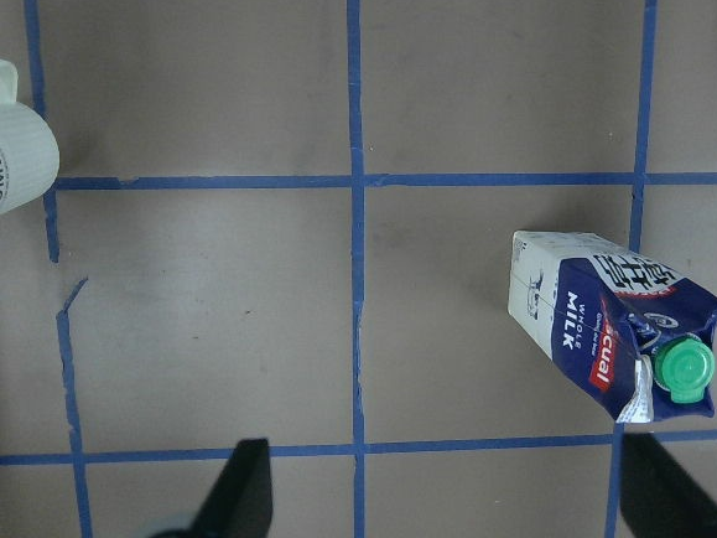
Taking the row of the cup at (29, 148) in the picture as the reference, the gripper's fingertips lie below it.
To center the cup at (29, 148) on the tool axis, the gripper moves 27 cm to the left and 10 cm up.
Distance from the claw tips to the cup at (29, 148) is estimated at 37 cm.
